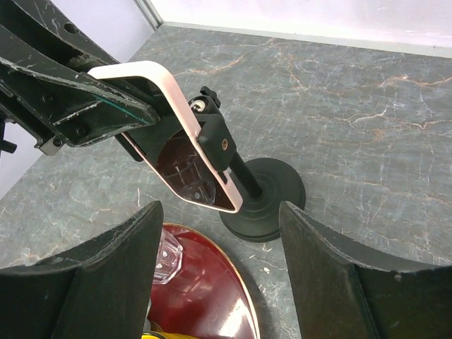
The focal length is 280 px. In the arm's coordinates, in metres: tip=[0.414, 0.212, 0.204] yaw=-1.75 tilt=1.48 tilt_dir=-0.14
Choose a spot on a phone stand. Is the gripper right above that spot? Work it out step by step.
Phone stand: at (267, 181)
Spot straight below the gripper: (289, 283)
Error right in the image ≈ -0.007 m
Error up in the image ≈ 0.117 m
Image right, in the arm's axes = (cos(yaw), sin(yaw)) = (cos(-1.75), sin(-1.75)) = (-0.178, -0.984)
Image up, in the arm's axes = (-sin(yaw), cos(yaw)) = (0.984, -0.178)
Move = error right × image right + error up × image up = -0.007 × (-0.178, -0.984) + 0.117 × (0.984, -0.178) = (0.116, -0.014) m
Goal = tip + move = (0.414, 0.212) + (0.116, -0.014) = (0.530, 0.198) m
Length of the move = √(0.116² + (-0.014)²) = 0.117 m
Lined up (within 0.02 m)? 0.117 ≥ 0.02, so no
